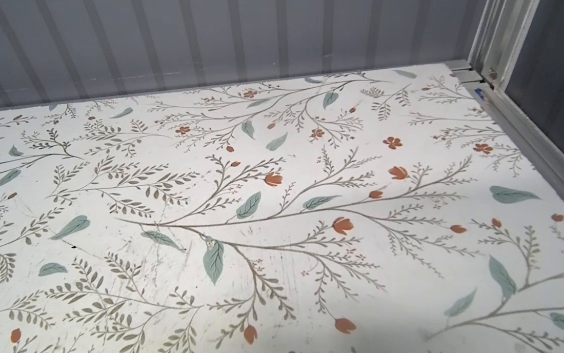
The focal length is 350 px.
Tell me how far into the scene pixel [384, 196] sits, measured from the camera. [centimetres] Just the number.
28.2
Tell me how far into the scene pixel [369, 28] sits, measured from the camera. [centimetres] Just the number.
44.3
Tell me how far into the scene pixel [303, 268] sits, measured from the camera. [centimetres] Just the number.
23.8
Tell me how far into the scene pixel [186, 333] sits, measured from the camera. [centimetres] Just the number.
20.8
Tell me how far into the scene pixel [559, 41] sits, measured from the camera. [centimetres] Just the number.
37.1
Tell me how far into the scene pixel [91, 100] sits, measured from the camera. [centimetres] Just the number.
42.7
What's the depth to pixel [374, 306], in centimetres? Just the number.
21.6
